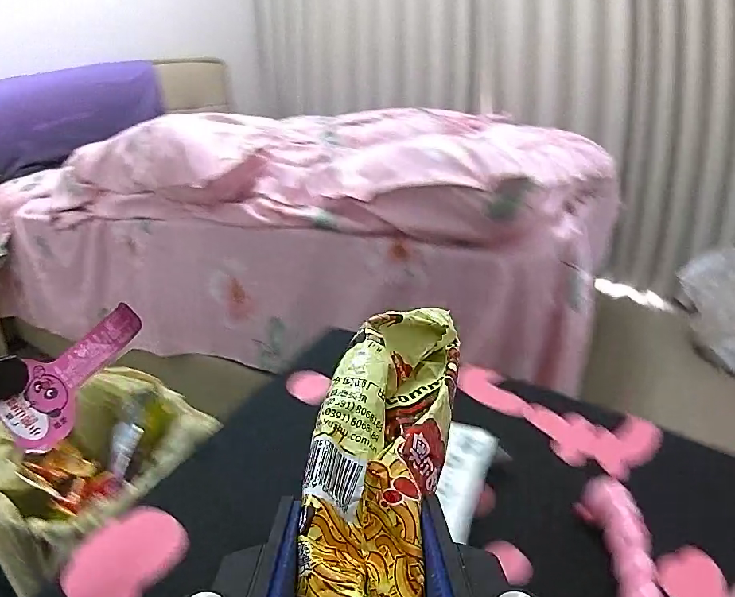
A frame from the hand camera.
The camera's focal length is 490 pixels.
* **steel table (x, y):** can't see any steel table
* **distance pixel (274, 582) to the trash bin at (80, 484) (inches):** 15.9
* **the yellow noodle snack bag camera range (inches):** 4.5
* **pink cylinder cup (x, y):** pink cylinder cup not found
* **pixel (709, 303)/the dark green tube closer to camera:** not found
